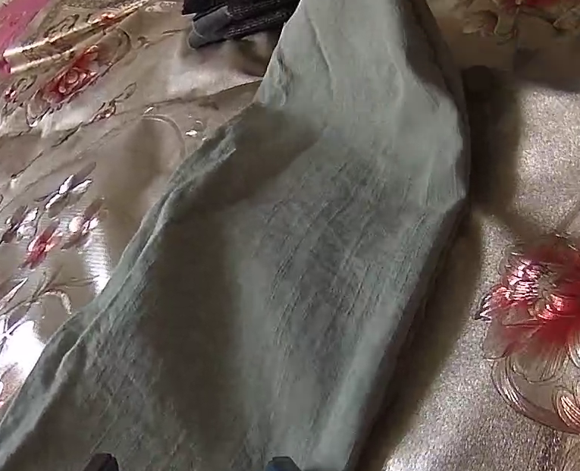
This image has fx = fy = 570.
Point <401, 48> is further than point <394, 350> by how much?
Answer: ~2.6 in
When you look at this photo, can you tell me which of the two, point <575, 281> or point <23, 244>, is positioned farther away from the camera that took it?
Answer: point <23, 244>
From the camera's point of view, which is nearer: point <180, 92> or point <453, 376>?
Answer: point <453, 376>
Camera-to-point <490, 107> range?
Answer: ~9.4 in
